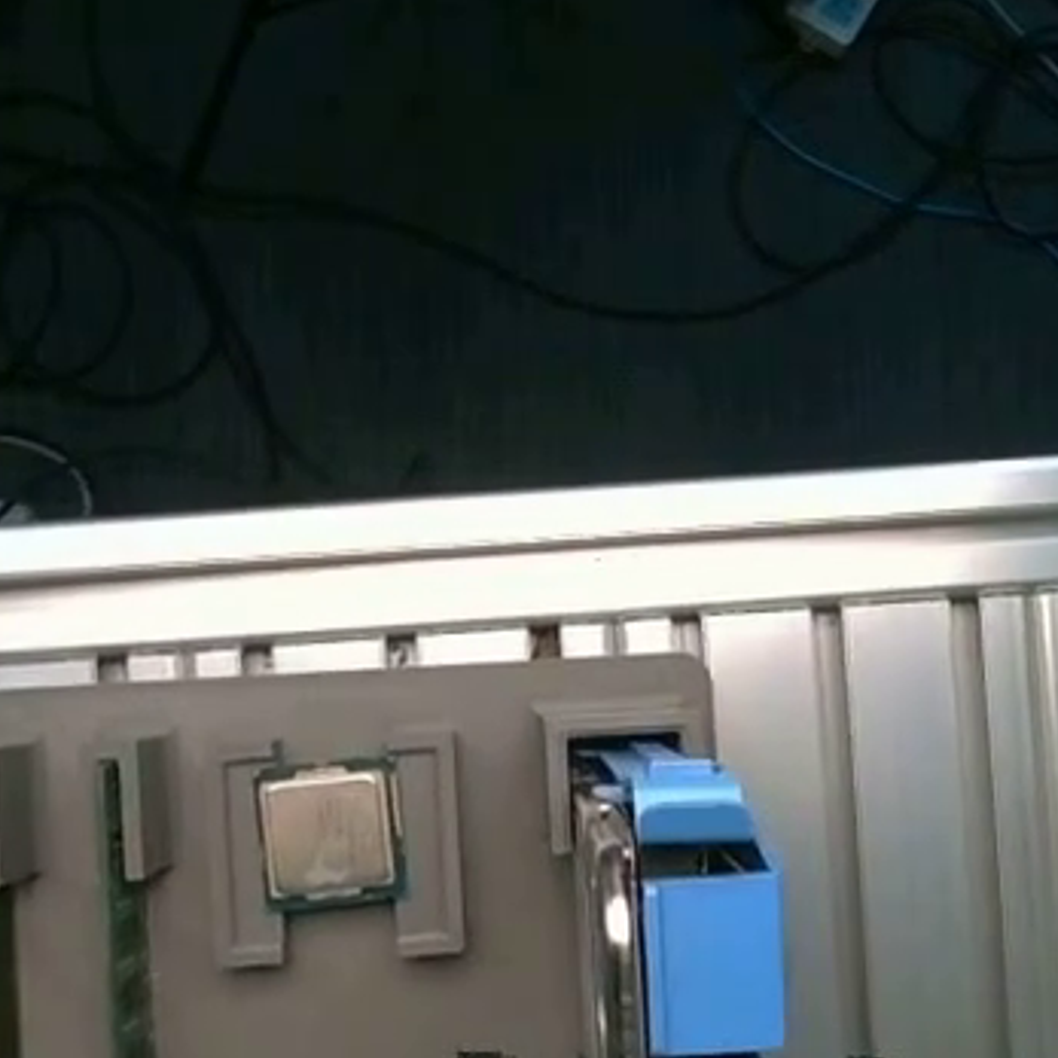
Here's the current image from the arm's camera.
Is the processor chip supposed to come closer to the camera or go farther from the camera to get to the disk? Closer
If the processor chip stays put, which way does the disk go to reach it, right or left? Left
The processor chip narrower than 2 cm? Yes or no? No
